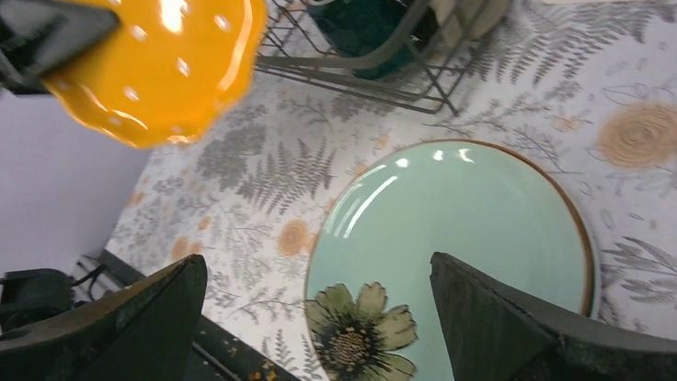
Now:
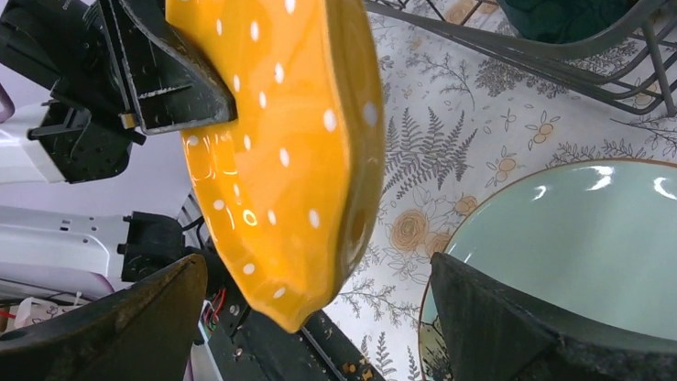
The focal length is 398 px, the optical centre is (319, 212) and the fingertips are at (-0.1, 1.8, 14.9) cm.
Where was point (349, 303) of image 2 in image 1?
[248, 314]
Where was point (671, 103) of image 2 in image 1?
[453, 107]
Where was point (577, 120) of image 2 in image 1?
[402, 128]
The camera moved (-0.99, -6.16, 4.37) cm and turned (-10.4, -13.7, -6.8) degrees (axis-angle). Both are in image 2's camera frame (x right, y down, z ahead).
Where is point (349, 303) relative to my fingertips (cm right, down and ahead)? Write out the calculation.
Same point in image 1: (248, 314)
Lens distortion: small
Without the rotation = (248, 314) rotated by (10.4, 13.7, 6.8) degrees = (338, 235)
Parallax in y = 235 - 303 = -68 px
Pixels from centre = 235 - 212 = 23 px
Depth = (focal length × move down - pixels from centre × move ahead) / parallax = (398 × (-6.16) - 23 × 4.37) / (-68) = (-2451.68 - 100.51) / (-68) = -2552.19 / (-68) = 37.5 cm
Right of the camera = (x - centre x) × depth / focal length = (349 - 319) × 37.5 / 398 = 2.8 cm
Down from the camera = (y - centre y) × depth / focal length = (303 - 212) × 37.5 / 398 = 8.6 cm
Offset = (right, down, depth) - fingertips = (2.8, 8.6, 37.5) - (-0.1, 1.8, 14.9) = (2.9, 6.8, 22.6) cm
Between the fingers? no
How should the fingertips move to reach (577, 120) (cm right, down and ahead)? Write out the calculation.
Same point in image 1: (402, 128)
Lens distortion: small
Without the rotation = (402, 128) rotated by (10.4, 13.7, 6.8) degrees = (533, 55)
Parallax in y = 55 - 120 = -65 px
Pixels from centre = 55 - 212 = -157 px
Depth = (focal length × move down - pixels from centre × move ahead) / parallax = (398 × (-6.16) - (-157) × 4.37) / (-65) = (-2451.68 - (-686.09)) / (-65) = -1765.59 / (-65) = 27.2 cm
Right of the camera ≈ 17.9 cm
Down from the camera ≈ -6.4 cm
Offset = (right, down, depth) - fingertips = (17.9, -6.4, 27.2) - (-0.1, 1.8, 14.9) = (18.0, -8.2, 12.3) cm
Between the fingers? no
